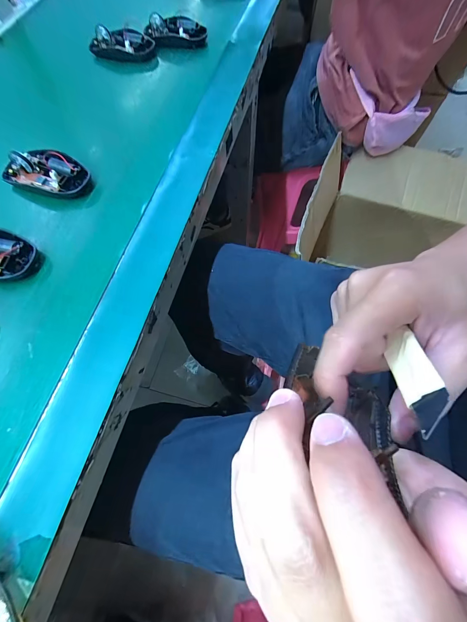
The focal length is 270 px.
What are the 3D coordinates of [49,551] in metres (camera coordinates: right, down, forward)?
(-0.133, 0.174, 0.192)

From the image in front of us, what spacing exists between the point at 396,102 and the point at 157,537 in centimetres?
87.5

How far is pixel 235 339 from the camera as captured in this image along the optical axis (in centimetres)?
42.2

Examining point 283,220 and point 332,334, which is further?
point 283,220

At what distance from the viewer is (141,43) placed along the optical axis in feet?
1.33

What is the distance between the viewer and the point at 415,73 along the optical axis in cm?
52.8

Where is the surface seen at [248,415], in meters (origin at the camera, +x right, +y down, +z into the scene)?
(0.022, 0.155, 0.392)

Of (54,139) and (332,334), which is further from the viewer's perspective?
(54,139)

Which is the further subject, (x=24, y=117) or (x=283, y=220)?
(x=283, y=220)

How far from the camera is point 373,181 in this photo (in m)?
0.74

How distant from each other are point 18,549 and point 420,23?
0.86m

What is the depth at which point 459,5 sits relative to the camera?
0.44 m

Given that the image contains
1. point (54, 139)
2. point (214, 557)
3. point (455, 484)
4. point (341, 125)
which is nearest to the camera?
point (455, 484)

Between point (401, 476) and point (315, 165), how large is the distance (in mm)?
772

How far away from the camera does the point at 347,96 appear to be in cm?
61.0

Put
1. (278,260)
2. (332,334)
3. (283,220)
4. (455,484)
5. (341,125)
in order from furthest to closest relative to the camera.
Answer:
(283,220) → (341,125) → (278,260) → (332,334) → (455,484)

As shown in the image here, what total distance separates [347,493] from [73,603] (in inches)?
41.44

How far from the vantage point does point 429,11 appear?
0.44m

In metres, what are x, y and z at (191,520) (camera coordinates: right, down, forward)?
(-0.045, 0.225, 0.284)

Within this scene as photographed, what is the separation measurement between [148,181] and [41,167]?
770 millimetres

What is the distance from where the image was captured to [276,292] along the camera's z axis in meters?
0.36

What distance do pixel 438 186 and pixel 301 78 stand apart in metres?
0.46

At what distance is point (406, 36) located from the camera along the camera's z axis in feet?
1.53
